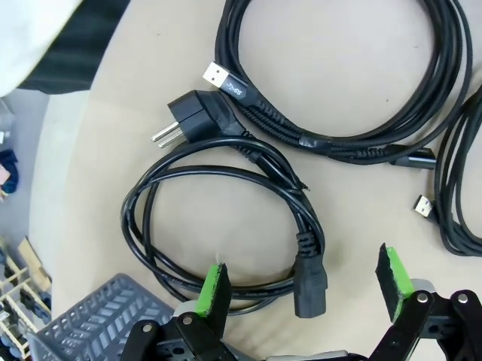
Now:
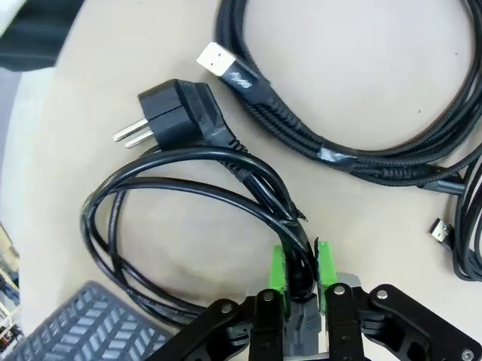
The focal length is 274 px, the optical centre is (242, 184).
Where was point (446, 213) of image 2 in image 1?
[427, 189]
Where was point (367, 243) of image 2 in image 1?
[356, 220]
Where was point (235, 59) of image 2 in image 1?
[228, 73]
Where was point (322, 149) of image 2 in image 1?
[302, 137]
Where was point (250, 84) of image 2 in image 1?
[241, 91]
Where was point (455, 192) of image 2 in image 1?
[428, 166]
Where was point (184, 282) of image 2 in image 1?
[201, 266]
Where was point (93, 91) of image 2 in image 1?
[123, 106]
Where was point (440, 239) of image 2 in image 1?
[425, 214]
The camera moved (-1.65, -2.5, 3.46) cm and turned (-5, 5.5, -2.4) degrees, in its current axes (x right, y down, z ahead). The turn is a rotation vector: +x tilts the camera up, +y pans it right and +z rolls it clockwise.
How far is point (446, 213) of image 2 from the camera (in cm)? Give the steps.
Match in image 1: (427, 189)
Lens distortion: too large to triangulate
Depth by eye ≈ 14.4 cm
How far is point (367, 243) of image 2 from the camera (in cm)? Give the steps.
Match in image 1: (356, 220)
Lens distortion: too large to triangulate
Depth by eye ≈ 16.1 cm
